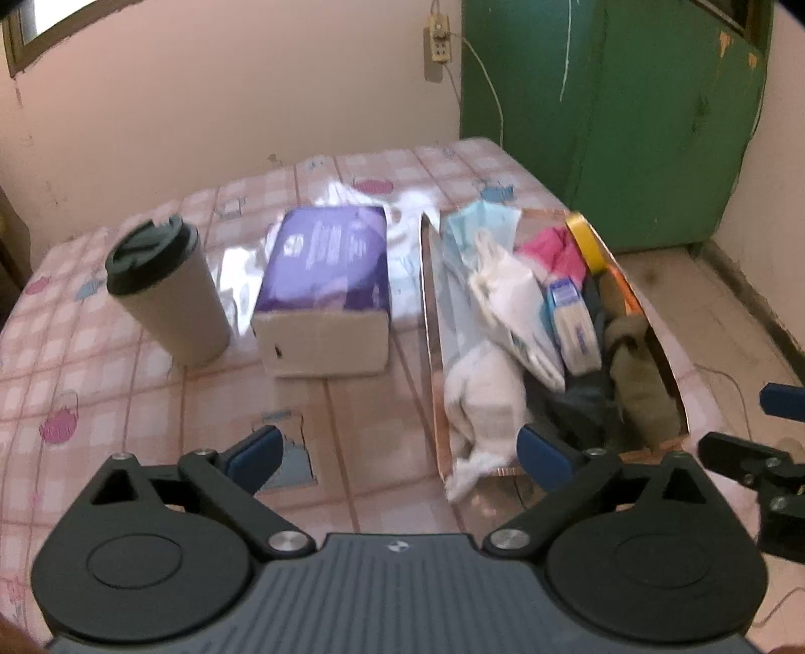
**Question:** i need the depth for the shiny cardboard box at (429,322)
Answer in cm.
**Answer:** about 32.0 cm

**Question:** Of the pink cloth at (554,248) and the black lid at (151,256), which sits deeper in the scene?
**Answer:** the pink cloth

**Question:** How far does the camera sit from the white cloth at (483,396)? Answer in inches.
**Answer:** about 9.3 in

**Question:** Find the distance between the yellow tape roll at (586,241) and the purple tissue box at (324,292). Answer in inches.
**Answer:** about 8.7 in

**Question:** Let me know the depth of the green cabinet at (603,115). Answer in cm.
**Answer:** about 59.0 cm

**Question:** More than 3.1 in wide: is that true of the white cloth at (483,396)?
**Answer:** no

